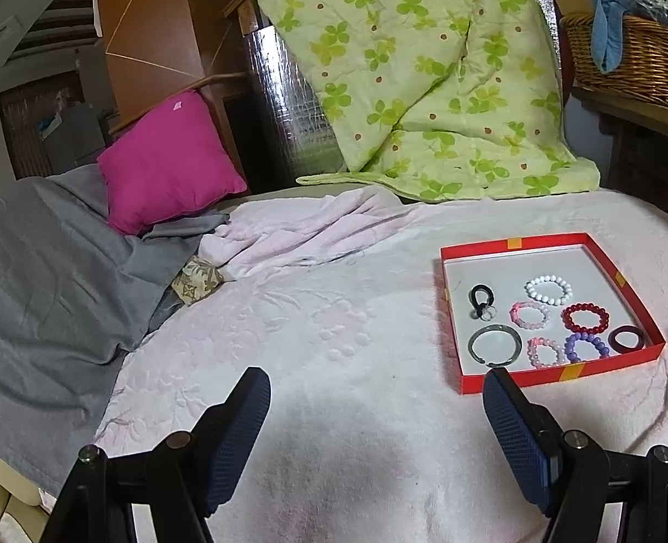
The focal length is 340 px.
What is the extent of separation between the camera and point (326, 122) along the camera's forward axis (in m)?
1.032

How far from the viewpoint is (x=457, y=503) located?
23.1 cm

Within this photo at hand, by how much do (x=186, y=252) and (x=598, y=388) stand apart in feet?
2.613

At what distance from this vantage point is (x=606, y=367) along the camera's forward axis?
0.874 feet

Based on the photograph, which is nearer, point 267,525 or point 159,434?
point 267,525

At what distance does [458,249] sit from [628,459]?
48.8cm

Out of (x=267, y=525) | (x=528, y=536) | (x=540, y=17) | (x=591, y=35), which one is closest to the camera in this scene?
(x=528, y=536)

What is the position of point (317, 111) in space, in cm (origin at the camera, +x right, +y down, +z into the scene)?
(-6.7, -52.5, 102.1)

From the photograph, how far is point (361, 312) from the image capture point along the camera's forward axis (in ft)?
1.597

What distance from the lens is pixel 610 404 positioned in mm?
239

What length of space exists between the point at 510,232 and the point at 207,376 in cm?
58.4

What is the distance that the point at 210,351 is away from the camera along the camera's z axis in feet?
1.668

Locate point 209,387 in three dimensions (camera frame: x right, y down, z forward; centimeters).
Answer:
(-18.1, 16.2, 43.8)

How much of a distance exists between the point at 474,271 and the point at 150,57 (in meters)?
1.098

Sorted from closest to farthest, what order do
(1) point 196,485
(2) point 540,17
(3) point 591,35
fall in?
(1) point 196,485, (3) point 591,35, (2) point 540,17

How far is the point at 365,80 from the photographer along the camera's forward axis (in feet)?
2.883

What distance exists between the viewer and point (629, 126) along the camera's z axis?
754mm

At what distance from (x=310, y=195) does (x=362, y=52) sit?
48.7cm

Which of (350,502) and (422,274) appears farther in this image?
(422,274)

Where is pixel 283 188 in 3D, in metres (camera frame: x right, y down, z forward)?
(-0.188, -0.302, 1.186)

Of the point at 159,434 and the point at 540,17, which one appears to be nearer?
the point at 159,434

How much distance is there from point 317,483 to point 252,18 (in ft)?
4.193

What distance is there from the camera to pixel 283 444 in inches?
13.13
